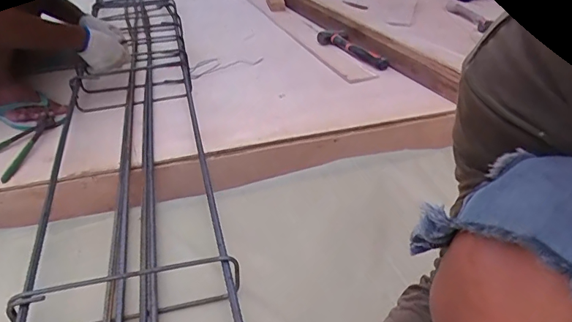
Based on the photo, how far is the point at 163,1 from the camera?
2309mm

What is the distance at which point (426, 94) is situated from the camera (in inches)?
47.80

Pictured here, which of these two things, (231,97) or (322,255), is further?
(231,97)

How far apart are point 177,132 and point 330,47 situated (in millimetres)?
721

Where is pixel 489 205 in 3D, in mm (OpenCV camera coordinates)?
(106, 23, 228)

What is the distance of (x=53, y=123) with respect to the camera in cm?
113.3

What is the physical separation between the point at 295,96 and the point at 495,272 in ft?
3.612

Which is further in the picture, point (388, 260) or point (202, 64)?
point (202, 64)

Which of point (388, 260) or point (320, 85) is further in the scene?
point (320, 85)

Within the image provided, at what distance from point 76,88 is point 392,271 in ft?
3.110

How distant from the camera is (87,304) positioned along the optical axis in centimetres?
61.5

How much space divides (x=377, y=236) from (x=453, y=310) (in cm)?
54.6

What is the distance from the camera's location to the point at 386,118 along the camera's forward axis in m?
1.148

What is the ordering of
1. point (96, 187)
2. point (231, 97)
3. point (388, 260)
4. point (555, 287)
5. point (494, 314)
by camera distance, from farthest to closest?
point (231, 97), point (96, 187), point (388, 260), point (494, 314), point (555, 287)

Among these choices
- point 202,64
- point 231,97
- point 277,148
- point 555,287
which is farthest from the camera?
point 202,64

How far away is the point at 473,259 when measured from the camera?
218mm

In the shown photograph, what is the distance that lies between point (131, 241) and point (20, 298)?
0.240m

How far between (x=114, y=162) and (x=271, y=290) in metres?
0.666

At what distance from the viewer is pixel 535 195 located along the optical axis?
211 millimetres

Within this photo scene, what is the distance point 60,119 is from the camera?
44.98 inches

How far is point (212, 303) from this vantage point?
2.162 feet

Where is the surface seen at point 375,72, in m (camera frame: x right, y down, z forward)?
(0.279, -0.275, 1.364)

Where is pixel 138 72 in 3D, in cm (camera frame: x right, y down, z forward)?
(-46.2, -27.8, 137.1)
